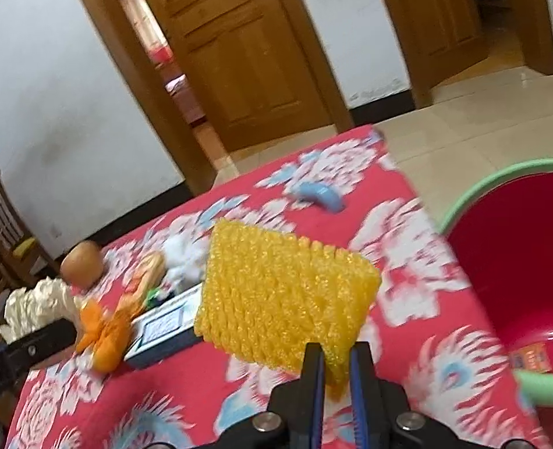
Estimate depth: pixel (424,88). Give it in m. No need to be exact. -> 1.71 m
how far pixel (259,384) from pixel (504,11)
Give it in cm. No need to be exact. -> 378 cm
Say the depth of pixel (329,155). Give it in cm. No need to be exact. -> 44 cm
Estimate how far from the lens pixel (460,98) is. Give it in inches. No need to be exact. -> 66 in
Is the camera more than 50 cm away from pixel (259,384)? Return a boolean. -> false
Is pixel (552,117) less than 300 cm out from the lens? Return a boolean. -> true
